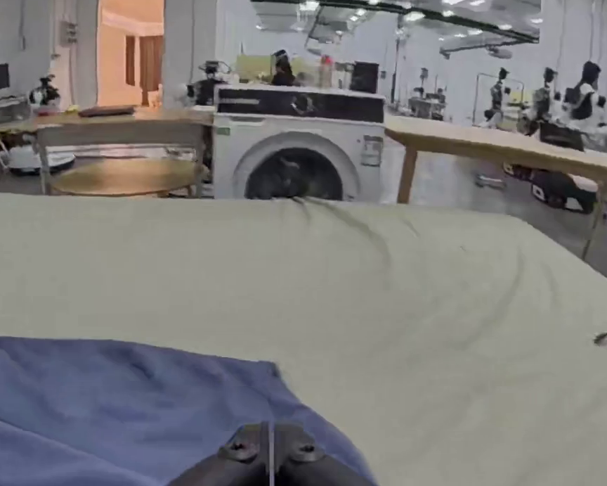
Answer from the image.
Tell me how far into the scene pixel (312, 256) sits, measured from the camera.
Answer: I'd estimate 0.683 m.
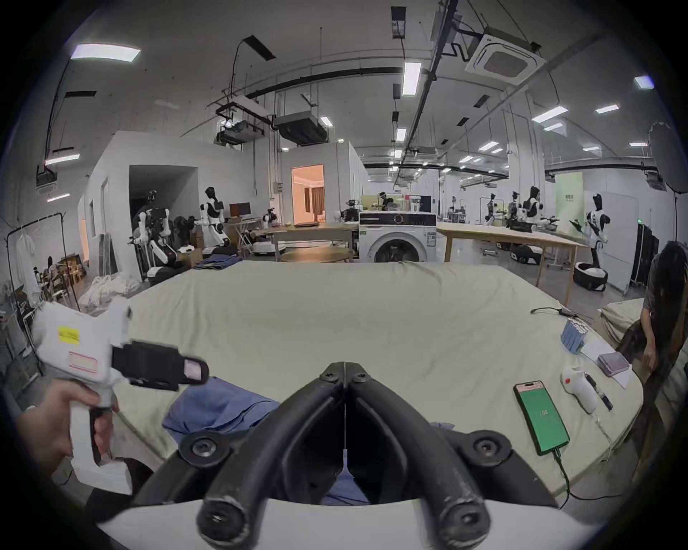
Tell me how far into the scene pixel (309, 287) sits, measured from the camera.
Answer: I'd estimate 0.794 m.
